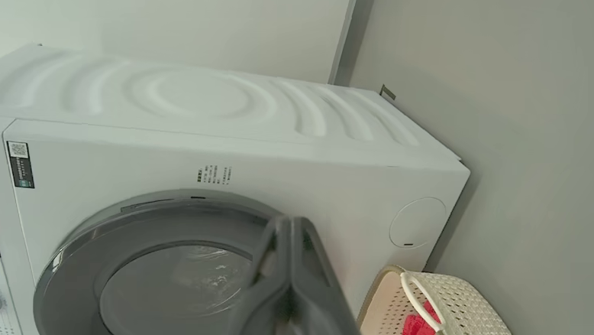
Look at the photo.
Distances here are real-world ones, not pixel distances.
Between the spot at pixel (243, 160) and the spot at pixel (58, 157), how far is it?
233 mm
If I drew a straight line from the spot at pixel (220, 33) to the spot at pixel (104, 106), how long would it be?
476 mm
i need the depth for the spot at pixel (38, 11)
861 mm
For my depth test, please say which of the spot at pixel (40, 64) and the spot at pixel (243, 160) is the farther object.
the spot at pixel (40, 64)
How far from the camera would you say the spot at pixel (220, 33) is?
956 mm
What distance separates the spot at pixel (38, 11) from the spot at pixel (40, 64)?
299 mm
